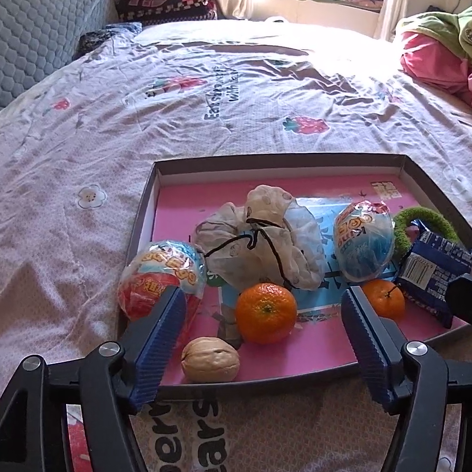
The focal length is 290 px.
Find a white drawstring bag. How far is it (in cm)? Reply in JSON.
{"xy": [266, 243], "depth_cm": 19.4}
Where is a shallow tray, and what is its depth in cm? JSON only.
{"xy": [416, 171], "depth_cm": 31.3}
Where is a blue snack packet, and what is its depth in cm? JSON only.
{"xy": [435, 269], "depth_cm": 18.9}
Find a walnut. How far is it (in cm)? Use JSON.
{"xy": [210, 359], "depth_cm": 14.2}
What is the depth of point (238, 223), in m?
0.21
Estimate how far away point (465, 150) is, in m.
0.42
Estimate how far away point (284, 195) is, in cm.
22.5
